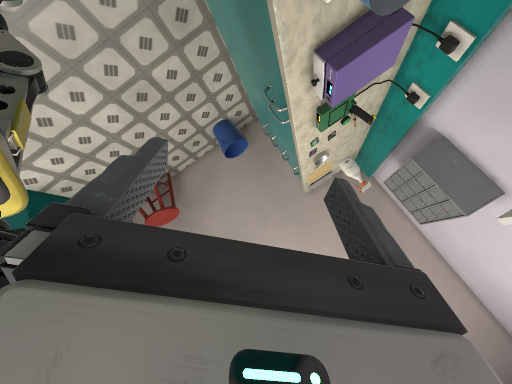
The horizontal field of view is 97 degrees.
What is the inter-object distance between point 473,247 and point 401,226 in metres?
0.486

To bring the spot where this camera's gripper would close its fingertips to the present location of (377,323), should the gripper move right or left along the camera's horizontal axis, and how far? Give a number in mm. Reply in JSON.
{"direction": "right", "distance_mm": 33}

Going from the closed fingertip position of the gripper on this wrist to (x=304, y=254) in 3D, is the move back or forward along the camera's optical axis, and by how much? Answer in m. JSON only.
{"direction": "back", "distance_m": 0.083}

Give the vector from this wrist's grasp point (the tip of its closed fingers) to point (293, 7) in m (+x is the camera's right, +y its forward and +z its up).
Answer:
(0.075, 0.284, 0.344)

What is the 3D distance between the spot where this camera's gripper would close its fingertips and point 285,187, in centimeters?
184.8

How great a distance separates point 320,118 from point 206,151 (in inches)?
63.38

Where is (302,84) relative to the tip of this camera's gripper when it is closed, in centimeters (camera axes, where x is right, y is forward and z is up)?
(13.7, 49.9, 29.8)

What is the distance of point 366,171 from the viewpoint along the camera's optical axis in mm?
1780

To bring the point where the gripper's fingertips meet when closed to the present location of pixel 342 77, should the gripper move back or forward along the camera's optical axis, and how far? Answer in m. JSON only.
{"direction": "forward", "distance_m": 0.404}

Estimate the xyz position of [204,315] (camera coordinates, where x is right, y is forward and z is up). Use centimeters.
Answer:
(-1.1, 4.7, -2.6)

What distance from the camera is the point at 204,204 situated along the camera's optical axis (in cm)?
213.8

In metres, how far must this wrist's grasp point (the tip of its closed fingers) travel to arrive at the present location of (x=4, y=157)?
0.458

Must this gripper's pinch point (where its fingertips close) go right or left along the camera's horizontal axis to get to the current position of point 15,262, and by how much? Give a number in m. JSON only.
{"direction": "left", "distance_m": 0.060}

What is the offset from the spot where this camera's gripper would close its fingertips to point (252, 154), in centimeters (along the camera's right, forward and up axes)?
(-3.1, 197.8, 34.1)

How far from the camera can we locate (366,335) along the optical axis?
5.2 cm

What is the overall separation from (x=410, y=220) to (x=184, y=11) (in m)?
1.975

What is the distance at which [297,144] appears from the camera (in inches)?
38.85

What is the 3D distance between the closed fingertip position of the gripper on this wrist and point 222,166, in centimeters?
206.7

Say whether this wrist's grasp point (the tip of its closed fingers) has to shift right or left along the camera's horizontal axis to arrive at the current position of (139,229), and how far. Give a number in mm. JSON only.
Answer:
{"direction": "left", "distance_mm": 29}

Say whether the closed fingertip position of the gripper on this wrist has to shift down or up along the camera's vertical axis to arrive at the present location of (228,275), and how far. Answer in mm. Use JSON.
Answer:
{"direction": "down", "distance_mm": 34}
